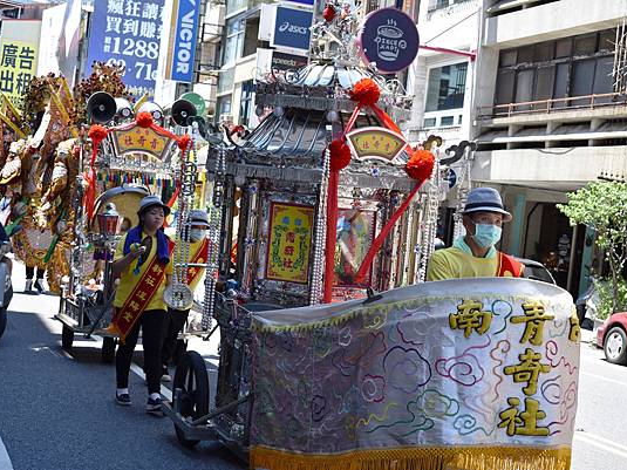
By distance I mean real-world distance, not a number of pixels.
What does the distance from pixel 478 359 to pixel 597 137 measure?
2083cm

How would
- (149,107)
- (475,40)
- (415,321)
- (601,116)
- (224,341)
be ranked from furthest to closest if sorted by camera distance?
(475,40) → (601,116) → (149,107) → (224,341) → (415,321)

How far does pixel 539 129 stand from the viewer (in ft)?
92.6

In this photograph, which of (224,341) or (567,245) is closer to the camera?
(224,341)

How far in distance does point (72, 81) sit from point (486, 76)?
24604 millimetres

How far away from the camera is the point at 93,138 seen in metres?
14.7

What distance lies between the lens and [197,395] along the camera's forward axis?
805 centimetres

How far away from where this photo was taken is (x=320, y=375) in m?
6.31

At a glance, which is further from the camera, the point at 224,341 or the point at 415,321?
the point at 224,341

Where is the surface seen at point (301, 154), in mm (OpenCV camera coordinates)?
(-92, -637, 8877)

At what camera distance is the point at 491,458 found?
214 inches

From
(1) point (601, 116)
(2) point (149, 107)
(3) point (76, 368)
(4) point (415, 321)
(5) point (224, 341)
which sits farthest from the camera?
(1) point (601, 116)

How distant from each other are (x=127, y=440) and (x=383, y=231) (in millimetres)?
2559

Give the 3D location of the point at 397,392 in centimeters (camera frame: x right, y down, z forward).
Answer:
(42, 78, 557)

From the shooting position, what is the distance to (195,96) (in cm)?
2888

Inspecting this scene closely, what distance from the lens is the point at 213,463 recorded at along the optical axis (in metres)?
7.83

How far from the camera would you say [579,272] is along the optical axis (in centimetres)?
2747

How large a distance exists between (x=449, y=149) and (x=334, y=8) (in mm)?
1719

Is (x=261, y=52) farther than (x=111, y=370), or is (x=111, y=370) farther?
(x=261, y=52)

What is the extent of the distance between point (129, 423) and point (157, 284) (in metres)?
1.16

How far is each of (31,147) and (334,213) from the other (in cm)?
1177

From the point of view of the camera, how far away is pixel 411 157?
855 centimetres

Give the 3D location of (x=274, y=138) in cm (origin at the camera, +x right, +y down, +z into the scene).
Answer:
(-32, -79, 925)
